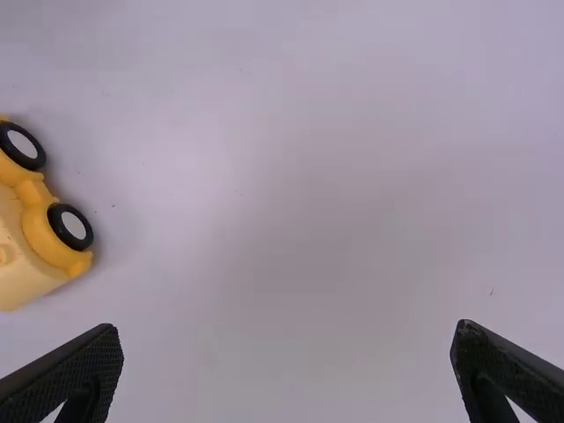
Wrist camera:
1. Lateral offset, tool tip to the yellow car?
11.3 cm to the left.
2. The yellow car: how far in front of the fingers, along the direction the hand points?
About 7.1 cm.
